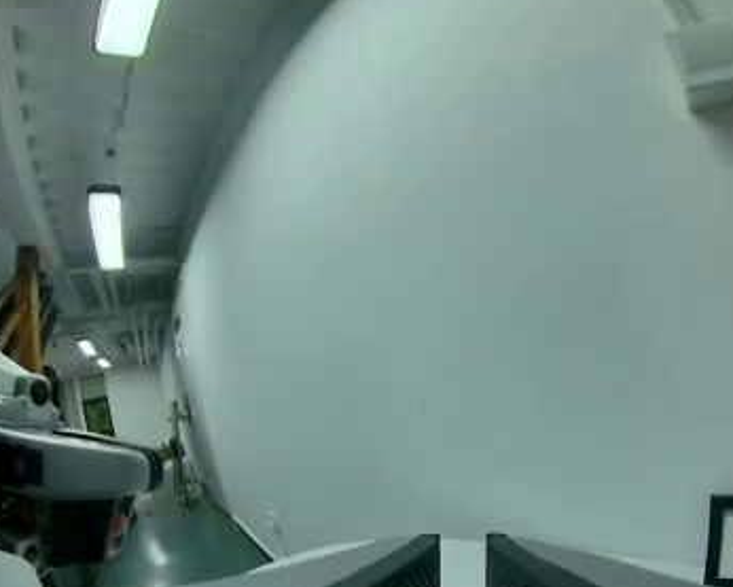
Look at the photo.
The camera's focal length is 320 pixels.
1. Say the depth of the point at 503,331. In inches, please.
16.5 in
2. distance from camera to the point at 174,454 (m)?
3.329 m
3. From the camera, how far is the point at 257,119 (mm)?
1313 mm
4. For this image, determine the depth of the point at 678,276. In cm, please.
24.0 cm
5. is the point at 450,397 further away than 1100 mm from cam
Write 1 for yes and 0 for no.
0
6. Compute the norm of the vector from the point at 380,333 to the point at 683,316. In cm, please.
50.9 cm
